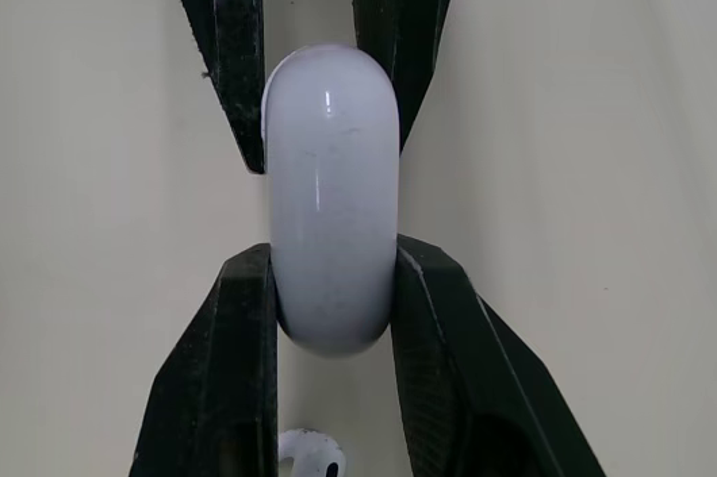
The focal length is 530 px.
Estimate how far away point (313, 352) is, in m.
0.085
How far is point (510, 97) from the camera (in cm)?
17.7
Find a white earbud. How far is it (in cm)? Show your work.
Pixel: (318, 457)
Edges: (292, 466), (345, 466)
Size in pixels = 345 - 292 = 53 px
Physical size ≈ 1.4 cm
Depth = focal length × physical size / size in pixels = 530 × 1.4 / 53 = 14.0 cm
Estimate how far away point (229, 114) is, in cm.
9.2
